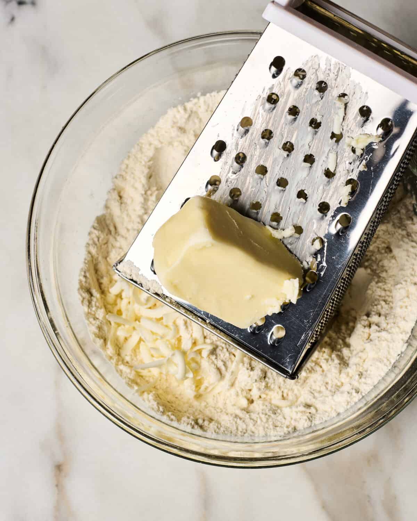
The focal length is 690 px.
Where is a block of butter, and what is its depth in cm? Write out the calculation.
Location: (225, 263)
Edge pixels: (158, 230), (296, 298)
Span in pixels = sqrt((296 - 158)**2 + (298 - 230)**2) = 154 px
True span ~ 7.6 cm
Distance from the camera = focal length * true span / span in pixels = 690 * 7.6 / 154 = 34.1 cm
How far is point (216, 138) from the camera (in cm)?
35.8
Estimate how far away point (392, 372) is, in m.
0.404
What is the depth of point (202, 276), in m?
0.347
